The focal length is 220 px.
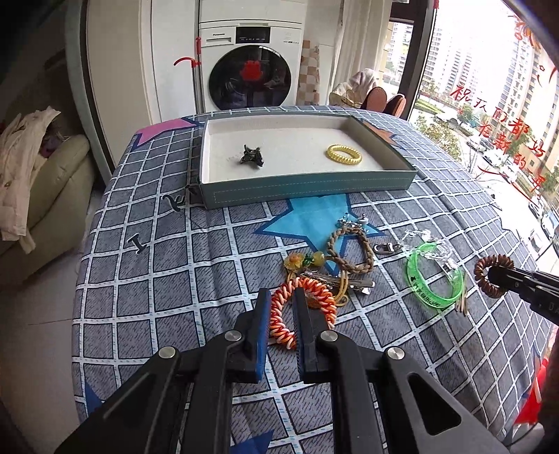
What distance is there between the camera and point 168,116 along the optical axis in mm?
1020

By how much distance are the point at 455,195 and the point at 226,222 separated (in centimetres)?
39.9

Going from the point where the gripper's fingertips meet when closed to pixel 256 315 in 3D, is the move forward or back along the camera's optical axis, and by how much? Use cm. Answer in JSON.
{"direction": "back", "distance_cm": 3.6}

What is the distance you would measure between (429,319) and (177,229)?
26.6 centimetres

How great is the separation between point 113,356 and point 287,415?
0.148m

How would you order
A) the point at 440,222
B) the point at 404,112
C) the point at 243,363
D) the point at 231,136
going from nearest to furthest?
the point at 243,363
the point at 440,222
the point at 231,136
the point at 404,112

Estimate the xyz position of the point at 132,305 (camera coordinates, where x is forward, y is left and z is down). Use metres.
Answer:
(0.153, 0.134, 0.060)

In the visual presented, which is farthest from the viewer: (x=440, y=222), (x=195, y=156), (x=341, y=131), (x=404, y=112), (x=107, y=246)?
(x=404, y=112)

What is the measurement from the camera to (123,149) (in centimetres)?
79.0

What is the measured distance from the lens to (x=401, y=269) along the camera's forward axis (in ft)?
0.645

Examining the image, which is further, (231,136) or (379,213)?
(231,136)

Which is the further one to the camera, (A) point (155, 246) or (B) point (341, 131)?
(B) point (341, 131)

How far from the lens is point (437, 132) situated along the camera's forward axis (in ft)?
10.911

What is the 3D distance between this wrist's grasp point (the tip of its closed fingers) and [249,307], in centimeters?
4.5

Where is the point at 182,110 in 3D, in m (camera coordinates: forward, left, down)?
(1.029, 0.597, -0.775)

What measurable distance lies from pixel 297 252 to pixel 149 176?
249 millimetres

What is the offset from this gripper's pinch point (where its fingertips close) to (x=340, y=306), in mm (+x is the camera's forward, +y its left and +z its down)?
(38, -49, 21)

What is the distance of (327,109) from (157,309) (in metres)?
0.570

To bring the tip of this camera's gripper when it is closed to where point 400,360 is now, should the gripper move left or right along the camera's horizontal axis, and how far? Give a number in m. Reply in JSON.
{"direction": "right", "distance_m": 0.043}

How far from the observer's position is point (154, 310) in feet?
0.505

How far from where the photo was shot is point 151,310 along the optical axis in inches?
6.03

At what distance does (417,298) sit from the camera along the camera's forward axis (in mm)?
172

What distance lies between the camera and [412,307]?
0.167 metres

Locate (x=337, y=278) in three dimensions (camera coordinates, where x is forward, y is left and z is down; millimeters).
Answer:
(178, -48, 34)

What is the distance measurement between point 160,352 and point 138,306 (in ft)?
0.405

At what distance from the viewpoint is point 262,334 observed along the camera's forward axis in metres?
0.083

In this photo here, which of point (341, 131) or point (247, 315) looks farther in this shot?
point (341, 131)
